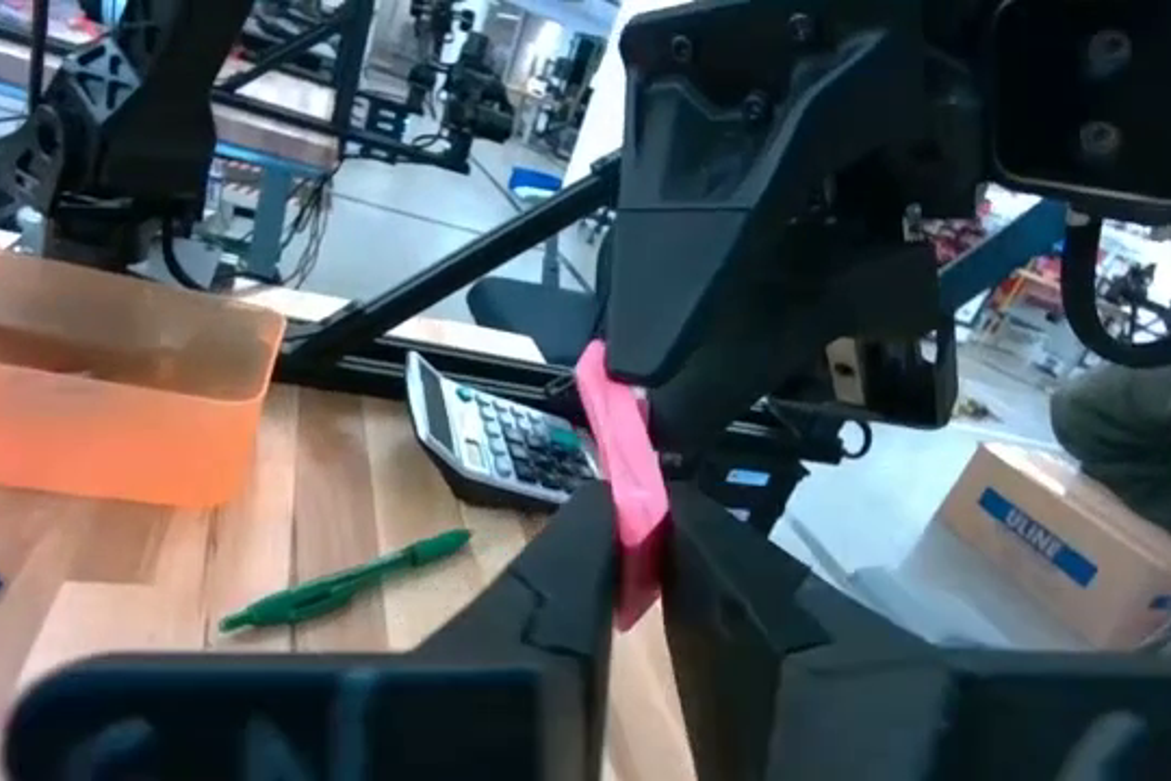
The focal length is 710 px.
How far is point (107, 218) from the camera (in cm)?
42.5
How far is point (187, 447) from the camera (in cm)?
33.6
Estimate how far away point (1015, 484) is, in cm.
276.0
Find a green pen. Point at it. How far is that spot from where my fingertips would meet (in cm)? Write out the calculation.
Where the fingertips would meet: pixel (646, 519), depth ~ 11.0 cm
Green pen: pixel (345, 584), depth ~ 33.8 cm
Forward = object depth - fingertip depth = 33.8 - 11.0 = 22.8 cm
Right of the fingertips ~ -12.4 cm
Down from the fingertips ~ 7.2 cm
Total distance = sqrt(forward**2 + right**2 + down**2) = sqrt(22.8**2 + (-12.4)**2 + 7.2**2) = 26.9 cm
